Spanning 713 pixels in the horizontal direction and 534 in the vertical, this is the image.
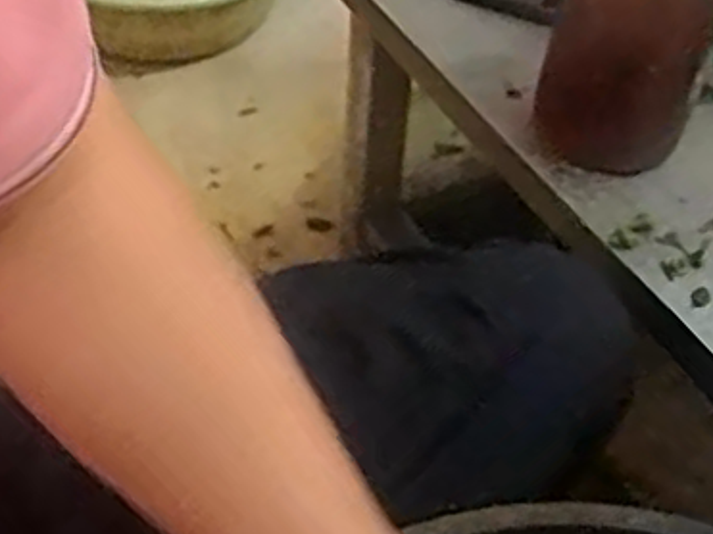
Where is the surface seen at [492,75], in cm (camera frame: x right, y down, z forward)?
(8.8, -12.3, 69.3)

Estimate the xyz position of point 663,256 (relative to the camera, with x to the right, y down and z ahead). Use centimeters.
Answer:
(16.8, -0.6, 58.9)

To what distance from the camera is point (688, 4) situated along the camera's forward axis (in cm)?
56.2

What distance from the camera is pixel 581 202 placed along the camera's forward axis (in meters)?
0.611

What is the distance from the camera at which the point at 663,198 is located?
620 millimetres

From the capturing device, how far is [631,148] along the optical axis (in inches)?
24.21

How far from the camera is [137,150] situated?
0.361 metres

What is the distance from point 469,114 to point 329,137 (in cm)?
68.8

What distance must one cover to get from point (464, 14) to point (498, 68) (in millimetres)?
65

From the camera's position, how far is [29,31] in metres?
0.312

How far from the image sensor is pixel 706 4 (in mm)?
574

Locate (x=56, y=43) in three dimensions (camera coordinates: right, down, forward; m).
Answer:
(-0.087, -0.066, 0.323)

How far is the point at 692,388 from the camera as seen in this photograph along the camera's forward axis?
0.534 metres

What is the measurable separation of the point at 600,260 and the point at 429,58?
0.197 metres

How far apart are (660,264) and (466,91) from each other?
17.4cm

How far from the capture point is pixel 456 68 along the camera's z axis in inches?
27.70
